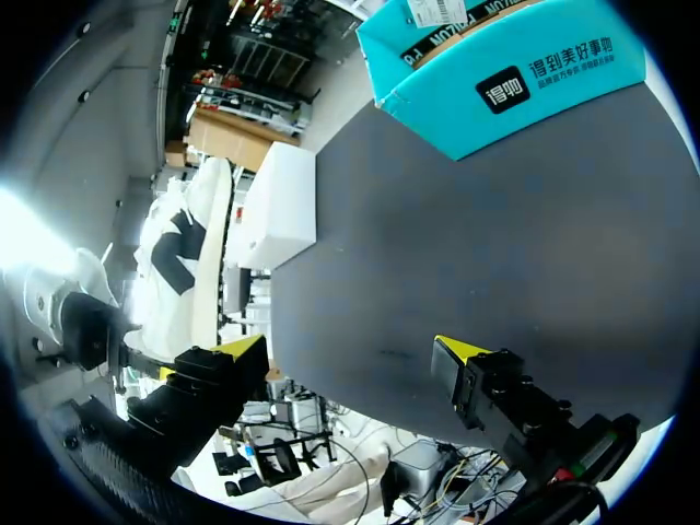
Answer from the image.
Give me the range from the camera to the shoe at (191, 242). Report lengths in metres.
0.213 metres
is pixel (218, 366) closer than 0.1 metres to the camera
yes
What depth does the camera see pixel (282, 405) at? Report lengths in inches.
66.0 inches
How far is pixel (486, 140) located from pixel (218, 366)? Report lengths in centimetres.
34.7 centimetres
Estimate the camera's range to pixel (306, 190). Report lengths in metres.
0.628 metres
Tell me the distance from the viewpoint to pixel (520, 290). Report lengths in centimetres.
21.0 centimetres
